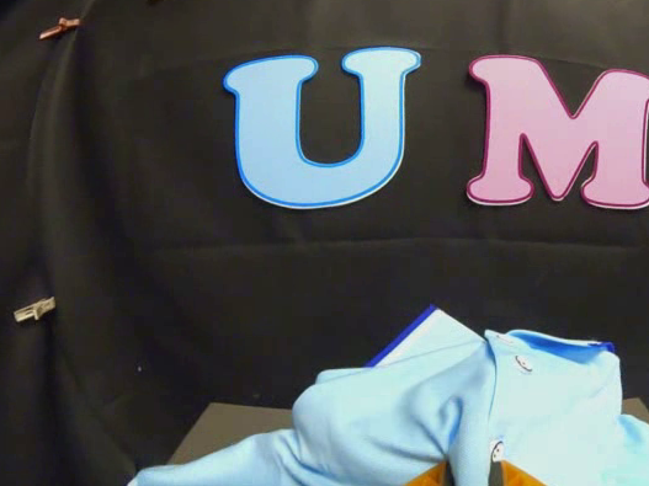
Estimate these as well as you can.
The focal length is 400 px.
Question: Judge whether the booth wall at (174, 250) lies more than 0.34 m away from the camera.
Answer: Yes.

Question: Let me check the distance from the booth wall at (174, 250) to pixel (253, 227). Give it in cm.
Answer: Roughly 17.0 cm in a straight line.

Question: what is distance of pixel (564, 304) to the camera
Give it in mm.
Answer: Maybe 642 mm.

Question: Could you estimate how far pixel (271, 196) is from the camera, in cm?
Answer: Its depth is about 67.5 cm.

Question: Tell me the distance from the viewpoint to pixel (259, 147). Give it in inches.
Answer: About 25.8 in.

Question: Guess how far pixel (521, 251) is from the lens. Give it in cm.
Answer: It's roughly 63.5 cm from the lens.

